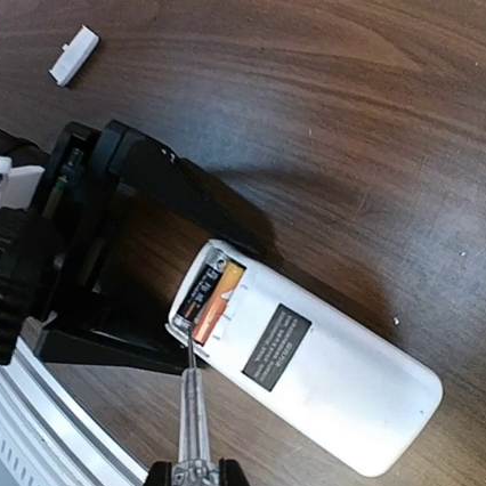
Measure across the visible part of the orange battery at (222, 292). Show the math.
True size ≈ 4.2 cm
Edges: (197, 342), (237, 264)
Apparent size = √((237 - 197)² + (342 - 264)²) = 88 px
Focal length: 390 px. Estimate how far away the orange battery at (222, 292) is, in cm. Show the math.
Distance = focal length × true size / apparent size = 390 × 4.2 / 88 = 18.6 cm
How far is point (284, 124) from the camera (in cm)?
18.4
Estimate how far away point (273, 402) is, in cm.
16.3
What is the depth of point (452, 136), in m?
0.141
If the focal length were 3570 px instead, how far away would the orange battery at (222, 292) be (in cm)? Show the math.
Distance = focal length × true size / apparent size = 3570 × 4.2 / 88 = 170.4 cm
